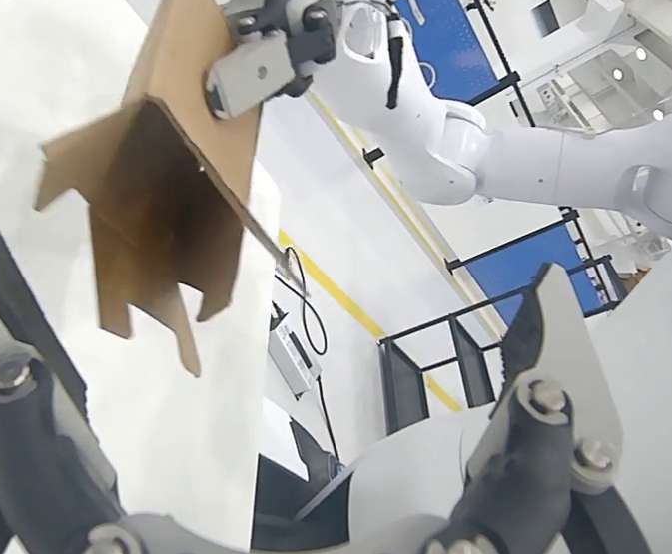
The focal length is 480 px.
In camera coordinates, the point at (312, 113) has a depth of 3.05m.
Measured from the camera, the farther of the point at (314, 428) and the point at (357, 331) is the point at (357, 331).
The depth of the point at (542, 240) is 3.89m.
